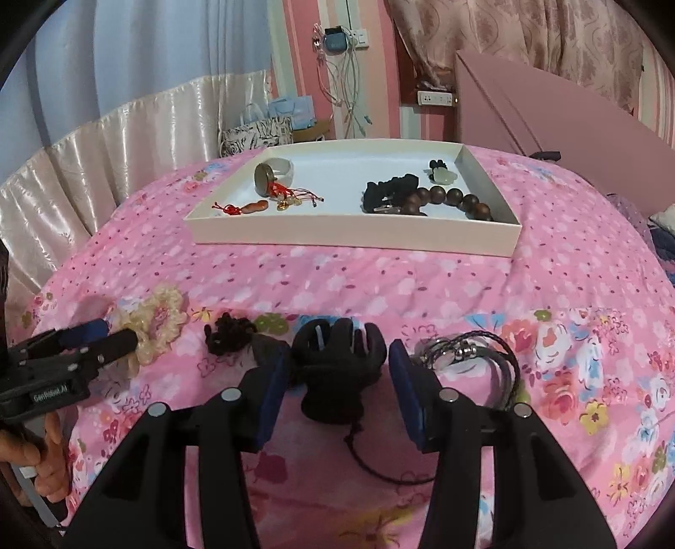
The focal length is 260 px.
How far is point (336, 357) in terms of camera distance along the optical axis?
114mm

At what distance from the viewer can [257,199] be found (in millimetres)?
321

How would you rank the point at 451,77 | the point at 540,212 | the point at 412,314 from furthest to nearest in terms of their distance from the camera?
the point at 451,77 → the point at 540,212 → the point at 412,314

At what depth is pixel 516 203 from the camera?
247 mm

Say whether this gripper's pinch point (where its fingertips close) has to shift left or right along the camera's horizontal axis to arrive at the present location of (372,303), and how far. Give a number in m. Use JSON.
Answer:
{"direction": "right", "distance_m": 0.022}

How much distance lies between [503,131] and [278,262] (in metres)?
1.027

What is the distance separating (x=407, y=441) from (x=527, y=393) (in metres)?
0.076

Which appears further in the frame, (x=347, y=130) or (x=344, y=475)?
(x=347, y=130)

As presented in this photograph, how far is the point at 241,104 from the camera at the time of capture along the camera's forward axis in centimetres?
82.8

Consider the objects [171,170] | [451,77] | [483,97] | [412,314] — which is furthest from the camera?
[451,77]

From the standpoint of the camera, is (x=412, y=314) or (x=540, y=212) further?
(x=540, y=212)

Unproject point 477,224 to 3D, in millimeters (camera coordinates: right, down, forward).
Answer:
(110, -42, 181)

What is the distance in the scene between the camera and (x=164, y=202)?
366 millimetres

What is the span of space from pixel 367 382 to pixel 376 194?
0.665 feet

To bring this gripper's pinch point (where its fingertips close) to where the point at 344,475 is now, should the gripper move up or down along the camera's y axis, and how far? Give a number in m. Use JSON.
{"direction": "down", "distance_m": 0.057}

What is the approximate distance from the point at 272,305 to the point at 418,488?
15.2 centimetres

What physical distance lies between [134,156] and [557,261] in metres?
0.812

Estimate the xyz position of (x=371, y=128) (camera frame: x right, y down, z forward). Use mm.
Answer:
(142, -644, 988)

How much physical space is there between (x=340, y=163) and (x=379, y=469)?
39.2cm

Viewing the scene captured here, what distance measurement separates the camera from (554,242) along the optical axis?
0.197 metres

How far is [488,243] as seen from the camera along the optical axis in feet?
0.626

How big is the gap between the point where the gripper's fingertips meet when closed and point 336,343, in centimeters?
1.2

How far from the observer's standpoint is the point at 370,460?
10.2 cm

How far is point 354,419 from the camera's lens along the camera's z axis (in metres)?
0.115

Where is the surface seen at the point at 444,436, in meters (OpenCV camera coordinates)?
(0.031, 0.047, 0.062)

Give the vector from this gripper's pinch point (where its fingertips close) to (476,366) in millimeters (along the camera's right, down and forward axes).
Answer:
(80, 16, 2)

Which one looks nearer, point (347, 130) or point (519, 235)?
point (519, 235)
